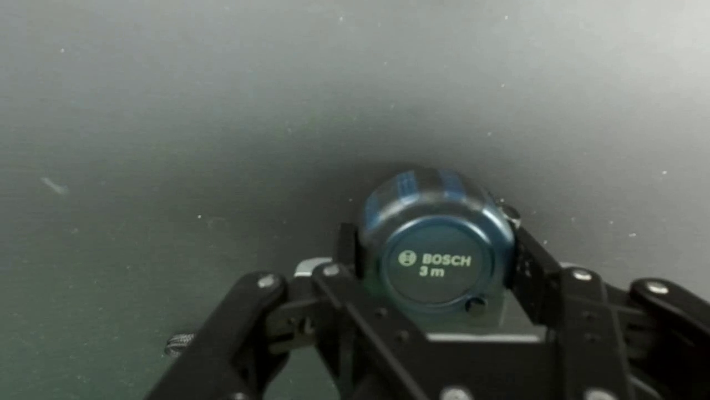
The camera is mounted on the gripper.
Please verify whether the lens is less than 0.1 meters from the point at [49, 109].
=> No.
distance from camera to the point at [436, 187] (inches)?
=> The point at [436, 187] has a depth from the camera of 5.7 inches.
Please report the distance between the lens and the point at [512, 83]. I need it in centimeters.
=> Along the camera's viewing axis, the point at [512, 83] is 16.1 centimeters out.
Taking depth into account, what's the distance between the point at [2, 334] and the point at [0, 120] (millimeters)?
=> The segment joining the point at [2, 334] and the point at [0, 120] has a length of 116 millimeters.
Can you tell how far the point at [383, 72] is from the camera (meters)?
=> Seen from the camera, the point at [383, 72] lies at a depth of 0.161 meters.
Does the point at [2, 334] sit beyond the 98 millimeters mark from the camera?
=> Yes.
